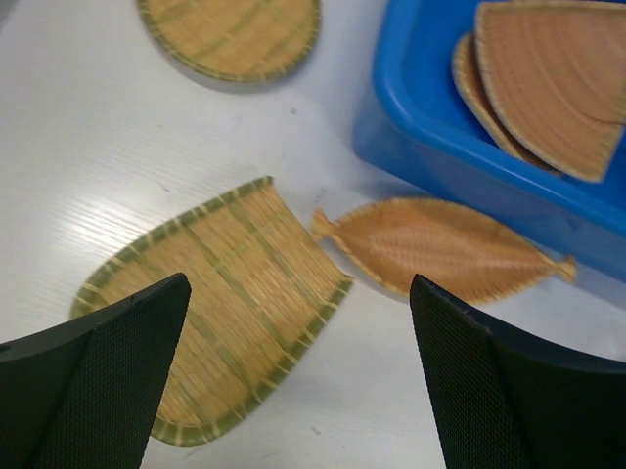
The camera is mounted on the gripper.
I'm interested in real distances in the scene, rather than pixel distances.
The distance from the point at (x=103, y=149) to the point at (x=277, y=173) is 156 mm.
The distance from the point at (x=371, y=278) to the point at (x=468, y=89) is 235 mm.
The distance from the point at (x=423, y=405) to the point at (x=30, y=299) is 370 mm.
